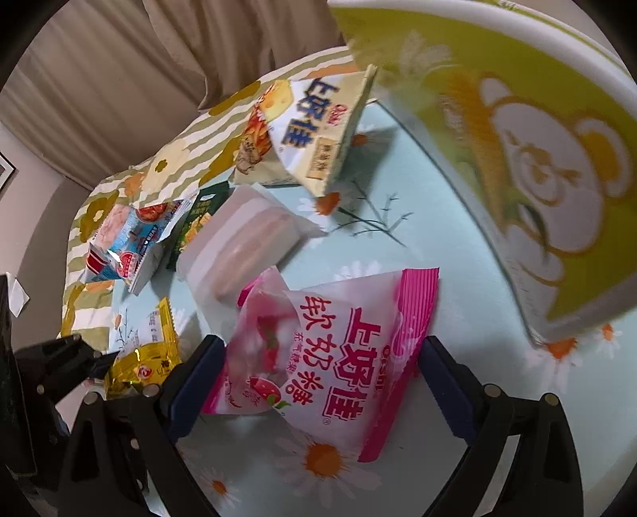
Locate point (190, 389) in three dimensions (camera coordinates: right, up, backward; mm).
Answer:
(-47, -44, -73)

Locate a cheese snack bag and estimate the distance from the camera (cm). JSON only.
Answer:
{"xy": [305, 131], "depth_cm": 13.0}

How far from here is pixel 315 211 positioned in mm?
181

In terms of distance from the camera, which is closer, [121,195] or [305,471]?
[305,471]

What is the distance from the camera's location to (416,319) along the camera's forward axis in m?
0.11

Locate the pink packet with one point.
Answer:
(331, 350)

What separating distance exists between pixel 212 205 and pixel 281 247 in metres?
0.11

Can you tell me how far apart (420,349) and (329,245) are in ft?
0.30

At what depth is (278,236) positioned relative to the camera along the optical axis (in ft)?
0.49

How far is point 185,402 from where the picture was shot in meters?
0.07

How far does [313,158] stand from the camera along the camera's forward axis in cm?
12.9

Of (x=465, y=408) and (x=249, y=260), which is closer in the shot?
(x=465, y=408)

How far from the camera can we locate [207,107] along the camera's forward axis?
36.90 inches

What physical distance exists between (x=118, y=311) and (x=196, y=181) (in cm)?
47.9

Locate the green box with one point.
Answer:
[538, 179]

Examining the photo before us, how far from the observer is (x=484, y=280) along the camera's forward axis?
120 mm

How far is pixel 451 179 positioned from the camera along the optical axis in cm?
14.1

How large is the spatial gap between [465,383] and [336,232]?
0.411ft

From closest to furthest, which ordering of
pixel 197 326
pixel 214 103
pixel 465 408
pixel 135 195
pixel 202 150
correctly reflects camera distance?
pixel 465 408
pixel 197 326
pixel 202 150
pixel 135 195
pixel 214 103

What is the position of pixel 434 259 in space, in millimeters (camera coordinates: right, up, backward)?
(70, 6, -137)
